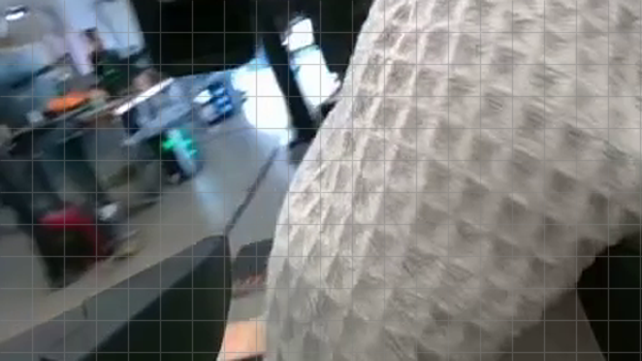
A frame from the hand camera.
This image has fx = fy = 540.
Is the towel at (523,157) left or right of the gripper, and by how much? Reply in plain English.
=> Seen from the wrist camera, the towel at (523,157) is offset from the fingertips by 0.015 metres right.
